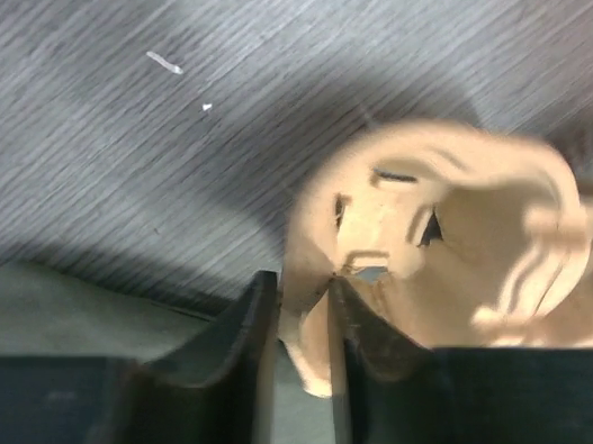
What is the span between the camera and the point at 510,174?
5.14 inches

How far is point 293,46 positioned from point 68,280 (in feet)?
0.354

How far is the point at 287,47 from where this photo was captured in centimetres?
13.9

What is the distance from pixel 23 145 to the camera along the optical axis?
13.6 centimetres

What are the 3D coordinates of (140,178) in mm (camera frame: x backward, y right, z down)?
(-150, -52, -15)

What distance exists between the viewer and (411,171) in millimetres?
135

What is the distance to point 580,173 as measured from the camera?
0.647 ft

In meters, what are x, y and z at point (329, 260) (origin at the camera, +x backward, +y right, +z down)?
(-0.132, 0.010, 0.011)

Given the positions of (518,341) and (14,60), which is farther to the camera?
(518,341)

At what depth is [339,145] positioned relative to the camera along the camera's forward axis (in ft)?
0.529

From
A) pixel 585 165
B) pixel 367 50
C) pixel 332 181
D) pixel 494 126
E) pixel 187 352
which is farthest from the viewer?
pixel 585 165

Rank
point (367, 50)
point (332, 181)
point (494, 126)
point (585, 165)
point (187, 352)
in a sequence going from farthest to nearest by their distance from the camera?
point (585, 165) → point (494, 126) → point (367, 50) → point (332, 181) → point (187, 352)

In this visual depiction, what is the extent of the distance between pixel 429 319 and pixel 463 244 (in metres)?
0.031

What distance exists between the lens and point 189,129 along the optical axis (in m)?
0.146

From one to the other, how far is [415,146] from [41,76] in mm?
107

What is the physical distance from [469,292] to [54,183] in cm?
14.7

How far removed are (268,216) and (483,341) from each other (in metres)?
0.090

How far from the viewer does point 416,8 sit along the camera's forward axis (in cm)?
14.1

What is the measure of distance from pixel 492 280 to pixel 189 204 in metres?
0.110

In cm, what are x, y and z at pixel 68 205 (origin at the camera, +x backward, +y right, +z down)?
(-14.9, -7.6, -0.6)

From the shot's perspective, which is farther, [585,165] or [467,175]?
[585,165]

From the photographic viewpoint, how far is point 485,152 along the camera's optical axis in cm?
12.3

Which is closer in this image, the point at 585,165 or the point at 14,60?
the point at 14,60
